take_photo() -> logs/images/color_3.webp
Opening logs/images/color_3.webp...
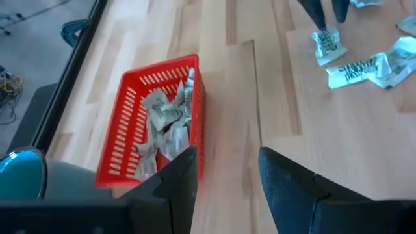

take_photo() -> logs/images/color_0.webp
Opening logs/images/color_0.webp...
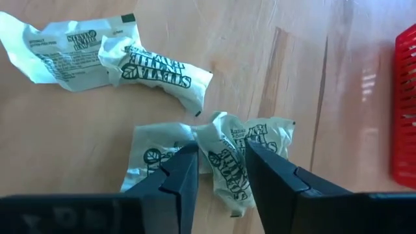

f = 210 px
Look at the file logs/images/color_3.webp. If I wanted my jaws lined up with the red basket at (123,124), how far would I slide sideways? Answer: 12 centimetres to the left or so.
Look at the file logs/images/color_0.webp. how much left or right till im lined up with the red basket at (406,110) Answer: Looks like 14 centimetres to the right.
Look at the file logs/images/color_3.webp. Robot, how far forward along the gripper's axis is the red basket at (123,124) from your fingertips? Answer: Estimated 15 centimetres.
